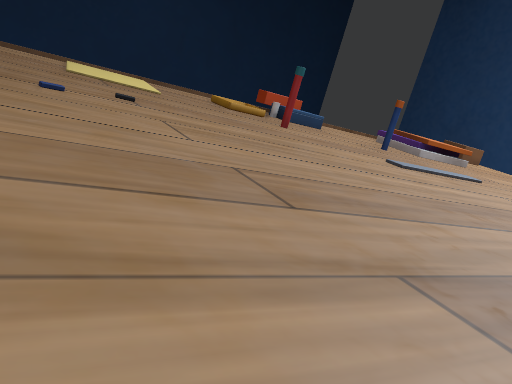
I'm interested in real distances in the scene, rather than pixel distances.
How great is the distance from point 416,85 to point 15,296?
538.1cm

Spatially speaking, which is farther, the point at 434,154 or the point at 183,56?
the point at 183,56

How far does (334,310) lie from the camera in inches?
8.42

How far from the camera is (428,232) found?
1.437 ft

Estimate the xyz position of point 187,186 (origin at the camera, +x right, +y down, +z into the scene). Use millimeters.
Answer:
(-55, -4, 355)

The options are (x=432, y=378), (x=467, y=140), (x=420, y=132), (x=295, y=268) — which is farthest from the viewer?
(x=420, y=132)

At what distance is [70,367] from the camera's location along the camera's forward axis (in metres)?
0.130

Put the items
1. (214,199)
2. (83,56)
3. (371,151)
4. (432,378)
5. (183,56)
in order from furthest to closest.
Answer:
(183,56)
(83,56)
(371,151)
(214,199)
(432,378)

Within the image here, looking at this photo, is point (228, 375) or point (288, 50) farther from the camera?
point (288, 50)

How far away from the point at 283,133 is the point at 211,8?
19.401 feet

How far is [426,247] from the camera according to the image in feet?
1.244

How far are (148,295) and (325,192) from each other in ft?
1.094

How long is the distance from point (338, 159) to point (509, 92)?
408.6 centimetres

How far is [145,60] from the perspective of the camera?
20.130 feet

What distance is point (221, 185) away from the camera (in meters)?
0.389

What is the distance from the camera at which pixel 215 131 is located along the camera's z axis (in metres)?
0.725

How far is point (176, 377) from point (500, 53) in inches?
194.95

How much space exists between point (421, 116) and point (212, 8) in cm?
335.7

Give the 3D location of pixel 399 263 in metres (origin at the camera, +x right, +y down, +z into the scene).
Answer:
(0.102, 0.051, 0.315)

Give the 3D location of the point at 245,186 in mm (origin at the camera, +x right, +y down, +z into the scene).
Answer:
(-10, -5, 411)

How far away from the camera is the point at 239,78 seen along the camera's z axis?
6929mm

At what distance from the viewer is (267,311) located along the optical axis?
19.5 centimetres

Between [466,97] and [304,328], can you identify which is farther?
[466,97]
